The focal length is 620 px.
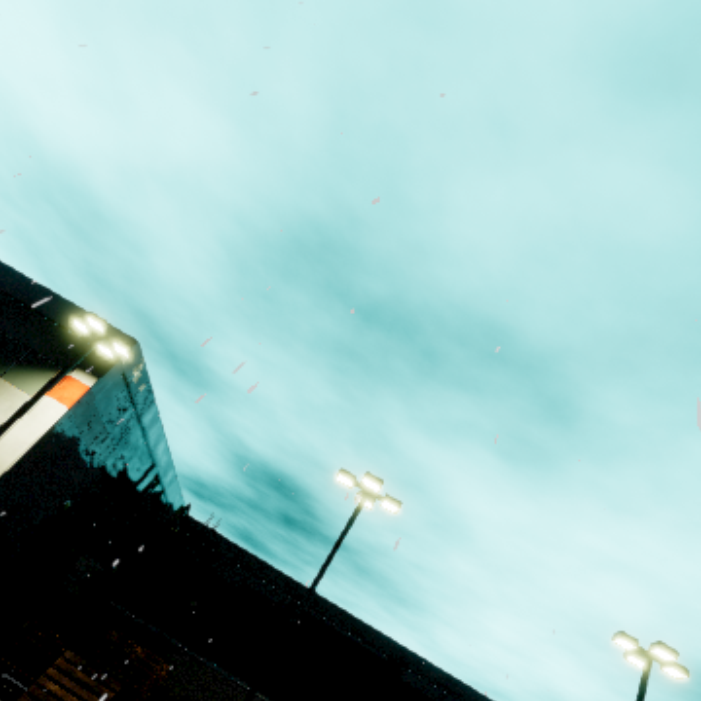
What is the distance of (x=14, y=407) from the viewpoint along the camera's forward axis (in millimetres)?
24455

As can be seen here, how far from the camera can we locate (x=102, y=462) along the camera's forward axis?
29.7 m

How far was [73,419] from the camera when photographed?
25.1 m

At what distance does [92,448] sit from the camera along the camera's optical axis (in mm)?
28222

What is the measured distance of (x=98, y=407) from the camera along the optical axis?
26.7 metres

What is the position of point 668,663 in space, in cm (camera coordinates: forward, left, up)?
(1997, -1048, -1008)

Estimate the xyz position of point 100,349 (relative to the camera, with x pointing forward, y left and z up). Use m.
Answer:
(25.14, 9.19, 0.23)

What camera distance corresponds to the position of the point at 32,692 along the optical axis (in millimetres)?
19035

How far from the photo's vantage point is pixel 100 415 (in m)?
27.2

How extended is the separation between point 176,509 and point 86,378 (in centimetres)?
1909

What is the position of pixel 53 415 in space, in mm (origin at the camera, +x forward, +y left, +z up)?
(24202, 10330, -2135)

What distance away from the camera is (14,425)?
24115 mm

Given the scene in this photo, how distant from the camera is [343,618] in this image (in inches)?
1668
